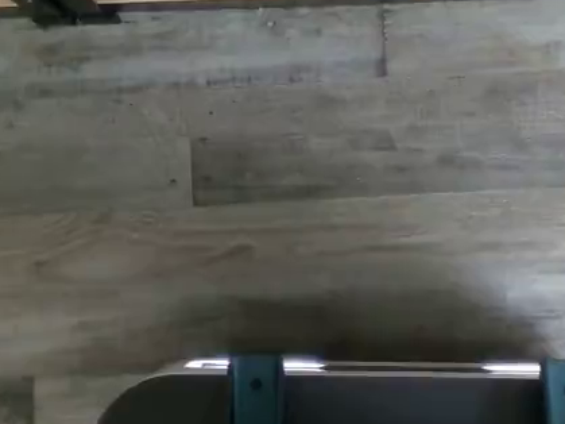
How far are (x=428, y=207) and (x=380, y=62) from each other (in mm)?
182

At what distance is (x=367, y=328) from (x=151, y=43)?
43.2 cm

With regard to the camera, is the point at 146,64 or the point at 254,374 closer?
the point at 254,374

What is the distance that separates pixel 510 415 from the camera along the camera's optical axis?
61.5 cm

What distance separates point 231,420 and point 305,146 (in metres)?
0.439

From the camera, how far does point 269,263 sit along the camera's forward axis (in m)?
0.970

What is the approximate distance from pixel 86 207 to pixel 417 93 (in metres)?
0.421

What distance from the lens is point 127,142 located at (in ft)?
3.266

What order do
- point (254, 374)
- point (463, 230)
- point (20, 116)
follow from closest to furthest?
point (254, 374) < point (463, 230) < point (20, 116)

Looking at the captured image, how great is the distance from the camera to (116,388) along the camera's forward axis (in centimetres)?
98.1

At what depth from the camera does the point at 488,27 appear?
37.72 inches

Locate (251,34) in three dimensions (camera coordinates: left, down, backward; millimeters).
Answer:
(38, -215, -987)

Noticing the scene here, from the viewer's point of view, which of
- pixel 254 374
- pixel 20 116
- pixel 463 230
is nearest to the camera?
pixel 254 374

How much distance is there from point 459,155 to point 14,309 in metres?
0.565

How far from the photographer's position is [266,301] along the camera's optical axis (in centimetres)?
96.8

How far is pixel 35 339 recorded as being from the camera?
3.262 ft

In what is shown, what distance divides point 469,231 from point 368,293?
0.458 ft

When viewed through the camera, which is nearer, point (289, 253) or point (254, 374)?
point (254, 374)

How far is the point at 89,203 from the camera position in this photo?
0.996 m

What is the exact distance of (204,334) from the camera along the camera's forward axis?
97.4 centimetres

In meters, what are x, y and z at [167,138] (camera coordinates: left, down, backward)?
(0.139, -0.089, -0.990)

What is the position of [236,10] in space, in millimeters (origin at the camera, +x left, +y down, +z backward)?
(56, -245, -990)

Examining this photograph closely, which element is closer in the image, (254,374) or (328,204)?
(254,374)
